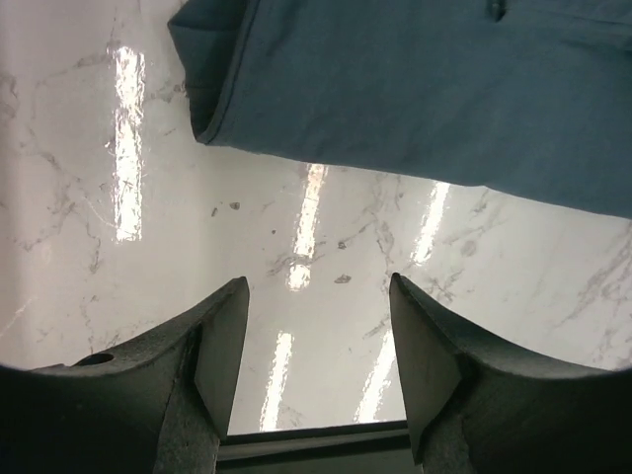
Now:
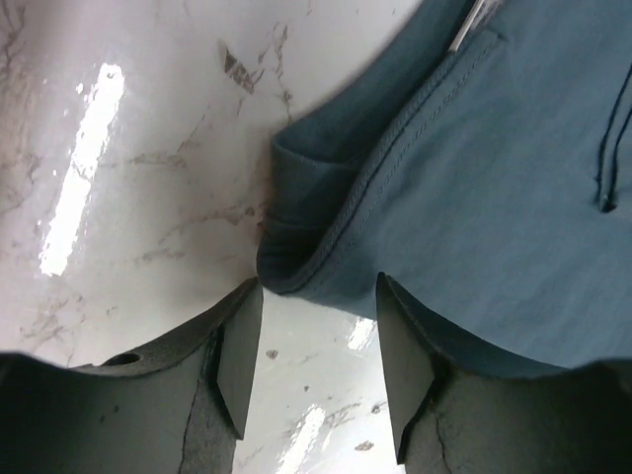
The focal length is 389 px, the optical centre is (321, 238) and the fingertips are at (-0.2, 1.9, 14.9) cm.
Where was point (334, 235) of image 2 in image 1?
[228, 87]
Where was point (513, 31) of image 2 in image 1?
out of view
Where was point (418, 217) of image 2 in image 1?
[312, 64]
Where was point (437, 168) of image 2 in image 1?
[314, 16]
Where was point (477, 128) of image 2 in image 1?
out of view
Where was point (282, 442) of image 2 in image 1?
[270, 280]
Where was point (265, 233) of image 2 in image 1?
[191, 102]
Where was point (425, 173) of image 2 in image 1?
[299, 20]
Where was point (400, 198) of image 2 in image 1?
[282, 45]
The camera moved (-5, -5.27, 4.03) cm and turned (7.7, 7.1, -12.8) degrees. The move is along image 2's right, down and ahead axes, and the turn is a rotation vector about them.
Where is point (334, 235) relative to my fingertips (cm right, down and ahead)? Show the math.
In image 1: (228, 87)
Lens distortion: small
Without the rotation = (228, 87) rotated by (-7.7, -7.1, 12.8) degrees = (211, 119)
Parallax in x = 211 - 334 = -123 px
Pixels from centre = 211 - 321 = -110 px
Depth = (focal length * move right - pixels from centre * move ahead) / parallax = (389 * (-5) - (-110) * 4.03) / (-123) = (-1945 - (-443.3)) / (-123) = -1501.7 / (-123) = 12.2 cm
Right of the camera = (x - centre x) * depth / focal length = (334 - 321) * 12.2 / 389 = 0.4 cm
Down from the camera = (y - centre y) * depth / focal length = (235 - 238) * 12.2 / 389 = -0.1 cm
From the fingertips = (right, down, depth) - fingertips = (0.4, -0.1, 12.2) - (-0.2, 1.9, 14.9) = (0.6, -2.0, -2.7) cm
Would the fingertips close on that exact spot? no
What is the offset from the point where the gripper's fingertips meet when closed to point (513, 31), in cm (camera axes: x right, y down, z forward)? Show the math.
In image 1: out of view, so can't triangulate
Estimated depth ≈ 13.8 cm
Right of the camera ≈ 6.9 cm
Down from the camera ≈ -7.5 cm
From the fingertips = (right, down, depth) - fingertips = (6.9, -7.5, 13.8) - (-0.2, 1.9, 14.9) = (7.1, -9.4, -1.1) cm
Would the fingertips close on that exact spot? no
